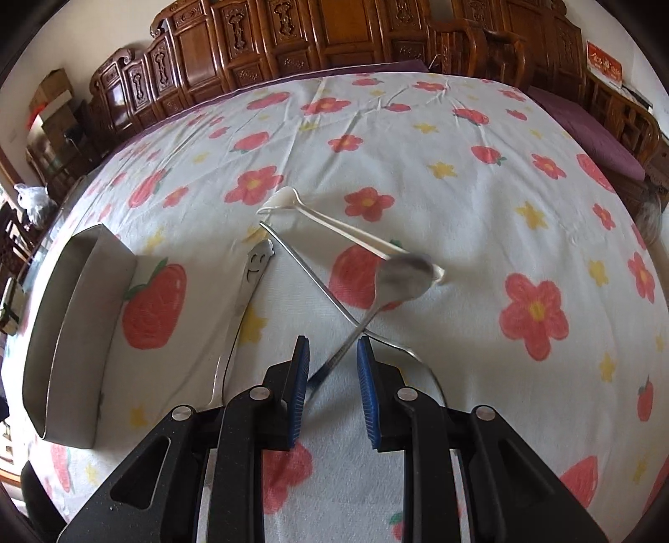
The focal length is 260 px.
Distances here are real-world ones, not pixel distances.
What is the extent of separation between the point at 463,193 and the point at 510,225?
0.04m

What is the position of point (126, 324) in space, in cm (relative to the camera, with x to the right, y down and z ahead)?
(-17.6, 3.6, 16.6)

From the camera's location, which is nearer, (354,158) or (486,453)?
(486,453)

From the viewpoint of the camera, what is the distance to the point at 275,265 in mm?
167

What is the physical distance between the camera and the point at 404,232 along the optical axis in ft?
0.53

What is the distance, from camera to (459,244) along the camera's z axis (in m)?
0.15

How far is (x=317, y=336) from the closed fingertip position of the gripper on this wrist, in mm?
14

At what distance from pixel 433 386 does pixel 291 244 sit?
125 mm

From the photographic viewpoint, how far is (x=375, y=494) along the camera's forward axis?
0.297 ft

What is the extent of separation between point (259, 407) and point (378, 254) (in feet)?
0.37

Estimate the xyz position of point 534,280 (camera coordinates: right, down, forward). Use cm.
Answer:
(12.9, -0.1, 12.9)

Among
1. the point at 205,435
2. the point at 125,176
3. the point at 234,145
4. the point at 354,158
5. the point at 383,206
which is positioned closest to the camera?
the point at 205,435

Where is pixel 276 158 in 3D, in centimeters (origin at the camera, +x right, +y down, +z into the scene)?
(-5.7, -12.4, 23.5)

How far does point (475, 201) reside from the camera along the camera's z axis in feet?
0.55

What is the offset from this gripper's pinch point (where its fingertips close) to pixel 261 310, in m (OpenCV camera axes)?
(-0.044, -0.019, 0.022)

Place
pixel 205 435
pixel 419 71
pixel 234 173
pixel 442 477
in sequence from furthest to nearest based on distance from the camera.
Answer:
pixel 419 71 > pixel 234 173 > pixel 205 435 > pixel 442 477

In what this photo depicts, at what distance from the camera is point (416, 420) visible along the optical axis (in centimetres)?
6.5

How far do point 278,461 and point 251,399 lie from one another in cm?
6.2

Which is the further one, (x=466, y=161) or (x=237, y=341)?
(x=466, y=161)

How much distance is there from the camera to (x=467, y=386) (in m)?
0.11

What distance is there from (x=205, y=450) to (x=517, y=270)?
18.6cm

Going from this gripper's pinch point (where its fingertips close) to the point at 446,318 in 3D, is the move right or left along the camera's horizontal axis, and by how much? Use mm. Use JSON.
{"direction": "right", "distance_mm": 61}

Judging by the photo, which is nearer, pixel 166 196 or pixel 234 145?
pixel 166 196

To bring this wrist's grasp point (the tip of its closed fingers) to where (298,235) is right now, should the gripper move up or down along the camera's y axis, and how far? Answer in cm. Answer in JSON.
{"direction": "up", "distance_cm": 6.8}

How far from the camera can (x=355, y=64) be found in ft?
2.52

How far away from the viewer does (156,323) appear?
6.34 inches
